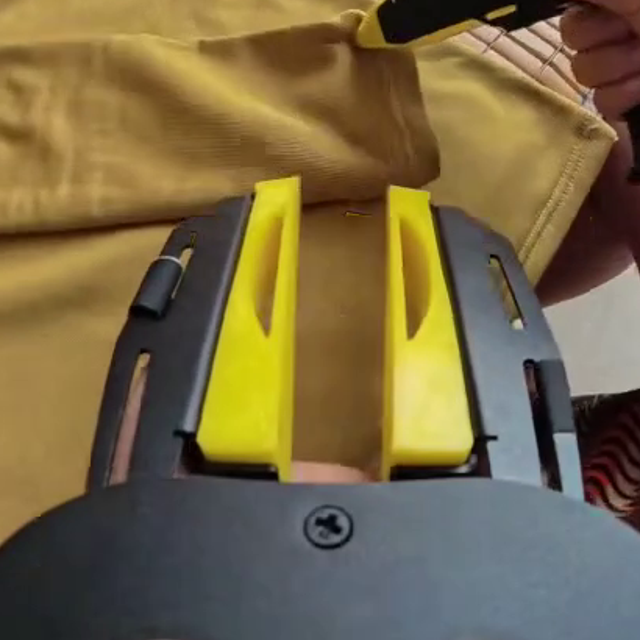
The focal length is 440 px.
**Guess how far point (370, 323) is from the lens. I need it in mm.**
206

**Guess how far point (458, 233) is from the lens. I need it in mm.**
101

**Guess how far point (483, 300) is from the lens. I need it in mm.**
88

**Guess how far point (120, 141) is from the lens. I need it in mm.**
210

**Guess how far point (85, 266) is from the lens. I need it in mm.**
200

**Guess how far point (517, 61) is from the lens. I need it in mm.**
252

